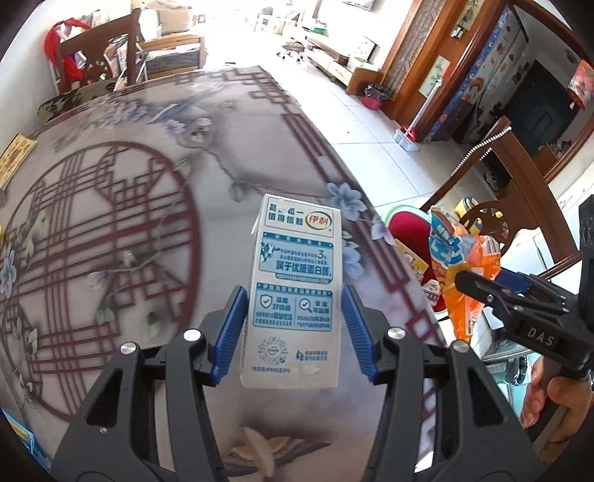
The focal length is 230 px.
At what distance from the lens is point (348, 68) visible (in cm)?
204.0

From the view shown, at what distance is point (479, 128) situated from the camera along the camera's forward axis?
221.0cm

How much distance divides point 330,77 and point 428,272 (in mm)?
2755

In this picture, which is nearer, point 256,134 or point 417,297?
point 417,297

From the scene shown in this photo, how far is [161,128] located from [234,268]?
0.284 meters

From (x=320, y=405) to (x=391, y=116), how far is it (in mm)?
2579

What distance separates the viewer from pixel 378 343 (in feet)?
0.238

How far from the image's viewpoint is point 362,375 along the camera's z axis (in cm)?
20.0

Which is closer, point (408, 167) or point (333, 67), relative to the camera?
point (408, 167)

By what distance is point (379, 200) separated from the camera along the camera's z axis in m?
1.416

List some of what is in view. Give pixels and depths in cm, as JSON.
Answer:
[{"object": "patterned table", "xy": [130, 208], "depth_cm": 23.3}]

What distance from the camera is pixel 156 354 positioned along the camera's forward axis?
0.066 m

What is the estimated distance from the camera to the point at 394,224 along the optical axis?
488 mm

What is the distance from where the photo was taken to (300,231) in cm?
13.0

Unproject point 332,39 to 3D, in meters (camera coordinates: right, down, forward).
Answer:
(0.528, -2.778, 2.375)

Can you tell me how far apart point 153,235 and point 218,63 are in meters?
2.763

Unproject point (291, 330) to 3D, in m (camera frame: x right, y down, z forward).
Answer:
(-0.002, 0.049, 0.107)

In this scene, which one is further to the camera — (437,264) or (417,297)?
(417,297)
